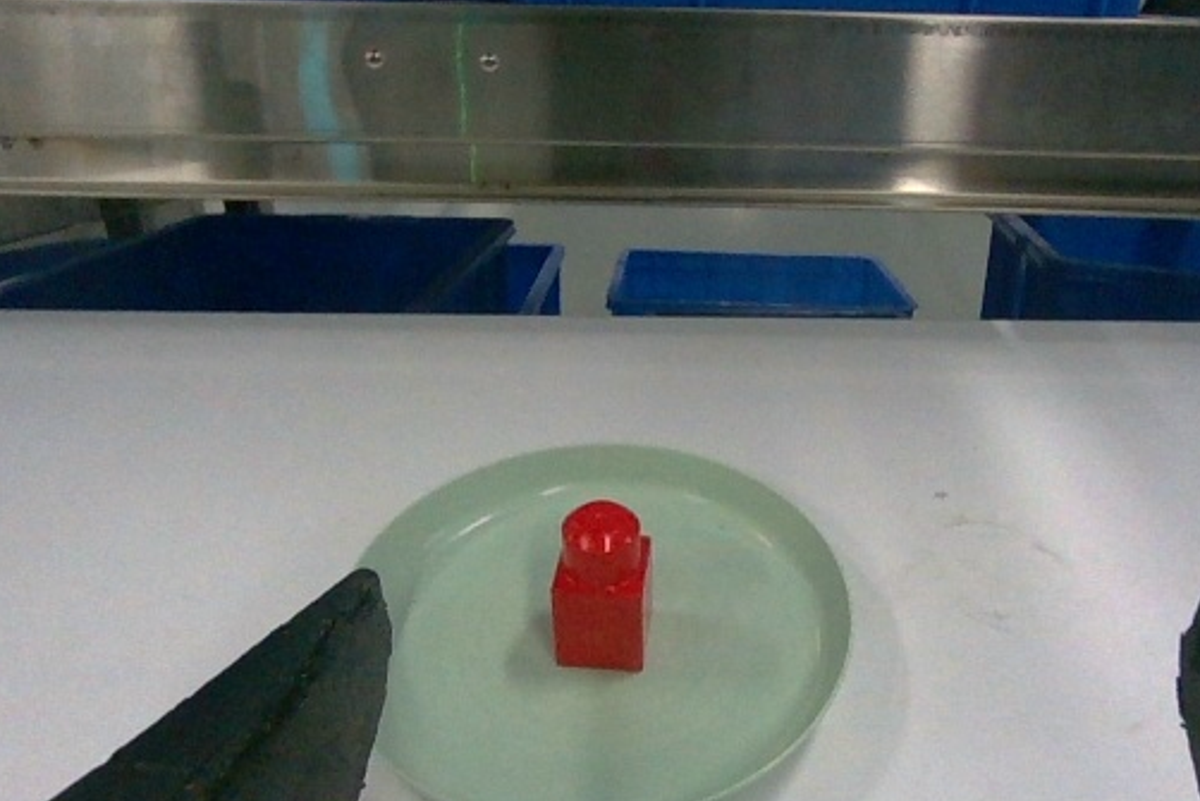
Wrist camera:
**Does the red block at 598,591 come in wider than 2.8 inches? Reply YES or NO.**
NO

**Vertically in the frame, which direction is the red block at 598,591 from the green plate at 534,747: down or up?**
Up

